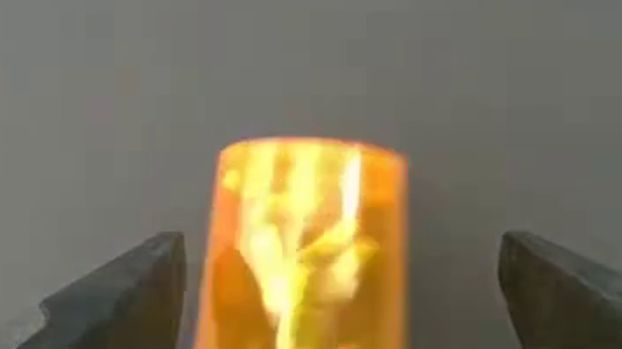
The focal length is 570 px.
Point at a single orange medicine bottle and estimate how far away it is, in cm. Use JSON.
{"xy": [295, 302], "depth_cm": 9.3}
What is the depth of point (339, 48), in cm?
15.3
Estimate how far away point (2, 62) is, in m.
0.158
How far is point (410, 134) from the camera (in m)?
0.148
